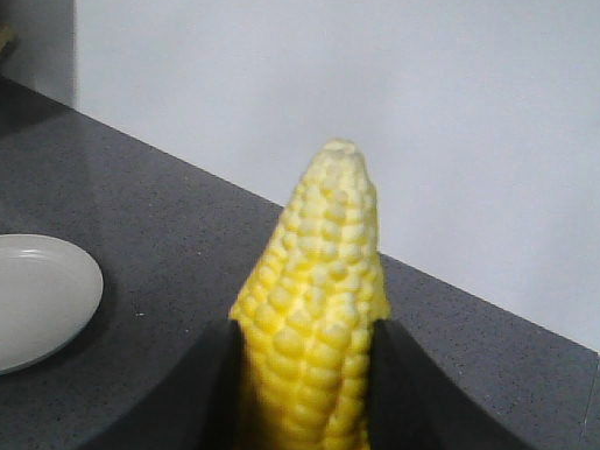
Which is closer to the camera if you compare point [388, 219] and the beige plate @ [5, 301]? the beige plate @ [5, 301]
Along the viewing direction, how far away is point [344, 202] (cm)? 10.6 cm
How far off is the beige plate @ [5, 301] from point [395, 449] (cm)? 65.3 cm
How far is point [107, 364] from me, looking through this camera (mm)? 587 mm
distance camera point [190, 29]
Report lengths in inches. 31.8 in
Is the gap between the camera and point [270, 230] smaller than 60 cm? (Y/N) N
